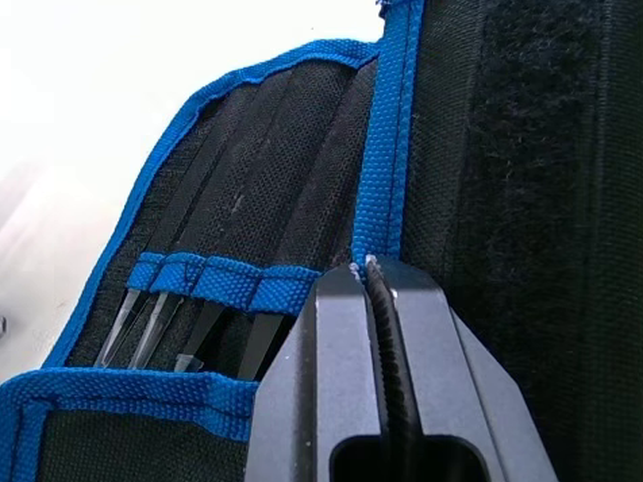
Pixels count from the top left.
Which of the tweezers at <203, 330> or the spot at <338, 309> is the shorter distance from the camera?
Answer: The spot at <338, 309>
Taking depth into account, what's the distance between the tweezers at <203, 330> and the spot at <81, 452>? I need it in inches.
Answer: About 1.5 in
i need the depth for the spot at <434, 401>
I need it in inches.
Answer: About 2.4 in
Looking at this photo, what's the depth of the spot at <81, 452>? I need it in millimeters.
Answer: About 116 mm
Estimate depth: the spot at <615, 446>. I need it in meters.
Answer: About 0.082 m
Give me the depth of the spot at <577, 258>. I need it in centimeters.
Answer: About 9.3 cm
